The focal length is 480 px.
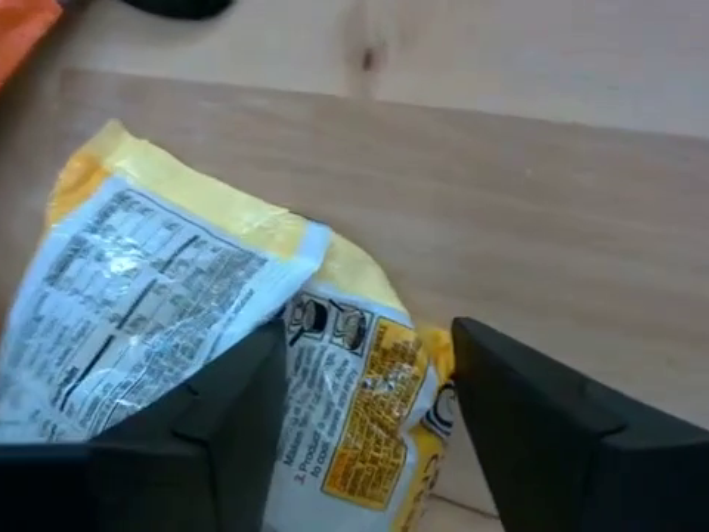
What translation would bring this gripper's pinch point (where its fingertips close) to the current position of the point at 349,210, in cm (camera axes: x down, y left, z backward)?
(-3.2, 0.7, -1.1)

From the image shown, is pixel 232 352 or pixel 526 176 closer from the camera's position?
pixel 232 352

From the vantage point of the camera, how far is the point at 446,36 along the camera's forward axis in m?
0.11

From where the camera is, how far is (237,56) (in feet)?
0.41

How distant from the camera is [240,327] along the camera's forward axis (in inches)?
3.74

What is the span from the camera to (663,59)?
102mm

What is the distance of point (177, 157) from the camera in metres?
0.13

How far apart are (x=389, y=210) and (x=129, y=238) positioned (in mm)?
62

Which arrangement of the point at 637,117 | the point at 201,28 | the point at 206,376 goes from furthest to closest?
the point at 201,28 → the point at 637,117 → the point at 206,376

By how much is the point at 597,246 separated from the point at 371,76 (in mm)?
65

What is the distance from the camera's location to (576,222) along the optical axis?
109mm

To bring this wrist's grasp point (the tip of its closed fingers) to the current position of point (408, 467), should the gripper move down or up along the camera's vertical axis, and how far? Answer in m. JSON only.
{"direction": "down", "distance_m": 0.021}

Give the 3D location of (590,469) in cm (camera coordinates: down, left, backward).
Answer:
(2.7, -3.1, -6.5)

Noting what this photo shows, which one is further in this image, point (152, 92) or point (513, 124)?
point (152, 92)

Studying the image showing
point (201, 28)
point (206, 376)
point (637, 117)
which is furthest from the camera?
point (201, 28)

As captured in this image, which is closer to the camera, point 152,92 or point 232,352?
point 232,352

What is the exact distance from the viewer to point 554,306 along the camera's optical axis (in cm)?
11.2

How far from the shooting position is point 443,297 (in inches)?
4.63

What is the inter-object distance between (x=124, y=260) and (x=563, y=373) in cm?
9.2

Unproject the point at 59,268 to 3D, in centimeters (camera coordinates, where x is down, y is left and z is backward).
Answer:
(0.1, 6.8, -10.7)

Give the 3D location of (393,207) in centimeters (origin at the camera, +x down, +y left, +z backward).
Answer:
(-1.4, -0.9, -11.8)

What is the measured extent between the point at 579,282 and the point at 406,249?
1.56 inches

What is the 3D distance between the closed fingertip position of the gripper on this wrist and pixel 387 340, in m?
0.01

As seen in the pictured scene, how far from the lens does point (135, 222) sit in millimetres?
111

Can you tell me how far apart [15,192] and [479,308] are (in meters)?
0.14

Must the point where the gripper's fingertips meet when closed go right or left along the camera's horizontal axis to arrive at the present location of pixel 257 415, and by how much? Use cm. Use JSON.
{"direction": "left", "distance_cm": 2.1}

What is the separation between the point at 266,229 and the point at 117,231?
3.6cm
